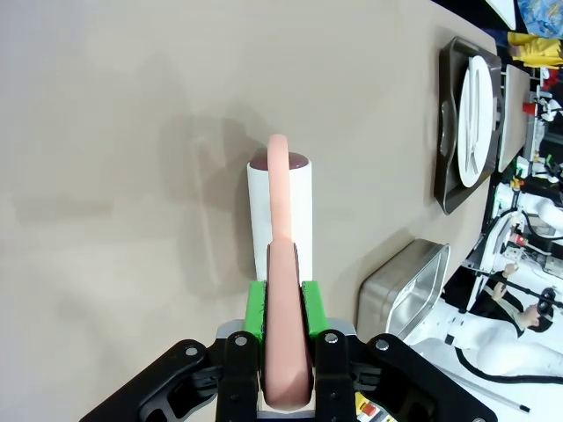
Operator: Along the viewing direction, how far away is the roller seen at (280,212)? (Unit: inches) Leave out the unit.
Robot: 7
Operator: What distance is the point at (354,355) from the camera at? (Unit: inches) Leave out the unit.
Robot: 4
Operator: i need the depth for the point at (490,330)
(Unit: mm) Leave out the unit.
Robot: 736
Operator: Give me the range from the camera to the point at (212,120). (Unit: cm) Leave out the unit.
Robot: 20
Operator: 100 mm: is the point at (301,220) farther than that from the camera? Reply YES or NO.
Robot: YES
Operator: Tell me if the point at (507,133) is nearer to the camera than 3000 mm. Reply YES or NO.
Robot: YES
